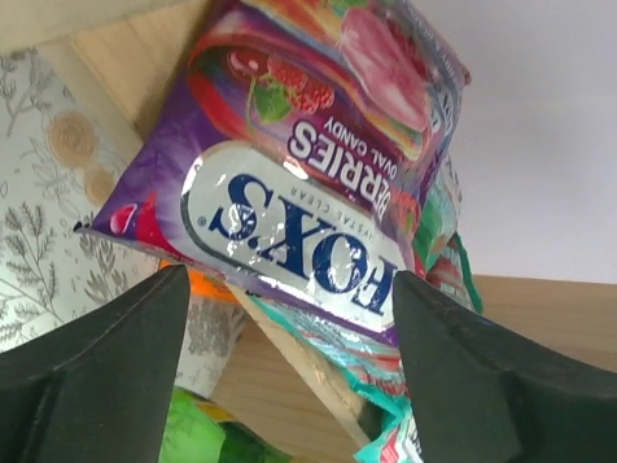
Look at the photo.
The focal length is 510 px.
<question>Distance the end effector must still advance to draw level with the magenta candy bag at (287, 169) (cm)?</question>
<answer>Roughly 3 cm.</answer>
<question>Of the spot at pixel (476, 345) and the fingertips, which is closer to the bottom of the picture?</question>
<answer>The spot at pixel (476, 345).</answer>
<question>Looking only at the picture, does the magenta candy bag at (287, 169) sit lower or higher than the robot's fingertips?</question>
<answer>Higher.</answer>
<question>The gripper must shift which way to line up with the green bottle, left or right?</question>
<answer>Left.</answer>
